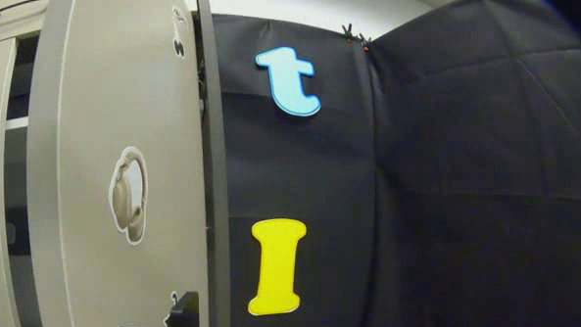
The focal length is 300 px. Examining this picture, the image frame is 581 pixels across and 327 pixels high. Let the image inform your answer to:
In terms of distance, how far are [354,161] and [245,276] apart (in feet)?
1.476

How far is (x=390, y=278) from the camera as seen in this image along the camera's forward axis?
727mm

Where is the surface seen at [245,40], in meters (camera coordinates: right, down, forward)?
(-0.078, -0.398, 0.743)

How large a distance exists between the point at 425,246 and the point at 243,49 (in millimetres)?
723

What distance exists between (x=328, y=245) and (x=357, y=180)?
0.211 m

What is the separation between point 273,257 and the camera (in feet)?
2.233

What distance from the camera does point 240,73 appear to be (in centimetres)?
71.0

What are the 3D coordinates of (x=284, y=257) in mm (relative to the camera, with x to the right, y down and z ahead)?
(-10, 257, 691)

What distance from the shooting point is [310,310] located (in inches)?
27.57

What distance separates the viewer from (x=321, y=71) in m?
0.817

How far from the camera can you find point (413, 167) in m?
0.747

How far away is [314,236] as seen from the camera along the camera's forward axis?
728mm

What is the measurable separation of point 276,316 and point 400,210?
1.527 feet

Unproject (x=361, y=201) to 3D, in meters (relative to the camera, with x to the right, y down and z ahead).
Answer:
(0.196, 0.100, 0.790)

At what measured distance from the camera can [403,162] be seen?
770 mm

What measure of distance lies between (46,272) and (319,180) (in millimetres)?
697

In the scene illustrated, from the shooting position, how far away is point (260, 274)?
66.3 centimetres

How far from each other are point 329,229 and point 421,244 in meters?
0.268
